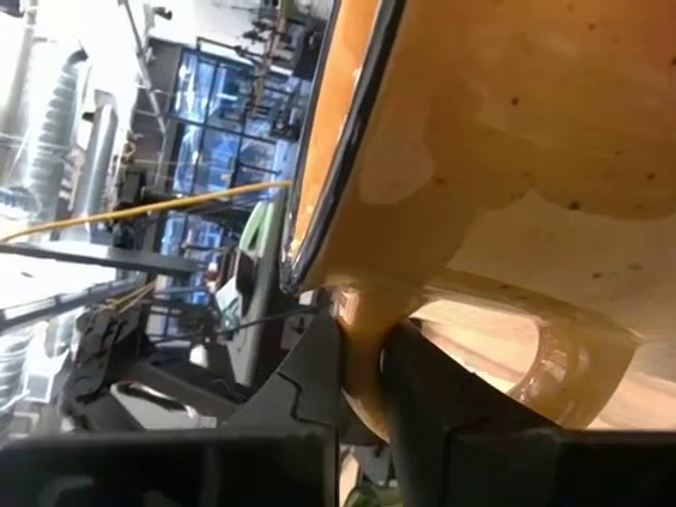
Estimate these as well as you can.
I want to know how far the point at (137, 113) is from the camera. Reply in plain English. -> Relative to the camera, the point at (137, 113) sits at a depth of 4.75 m.
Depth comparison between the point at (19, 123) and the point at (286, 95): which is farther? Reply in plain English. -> Depth comparison of the point at (19, 123) and the point at (286, 95): the farther is the point at (286, 95).
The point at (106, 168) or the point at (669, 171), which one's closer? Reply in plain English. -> In the comparison between the point at (669, 171) and the point at (106, 168), the closer to the camera is the point at (669, 171).
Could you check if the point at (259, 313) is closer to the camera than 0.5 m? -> no
